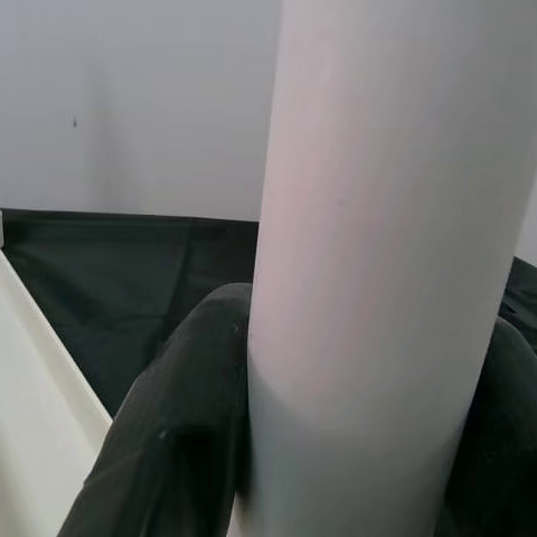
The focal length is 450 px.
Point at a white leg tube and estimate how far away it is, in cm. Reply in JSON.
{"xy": [413, 105], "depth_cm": 5.1}
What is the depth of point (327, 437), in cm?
5.7
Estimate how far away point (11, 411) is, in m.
0.26
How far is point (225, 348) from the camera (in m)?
0.06
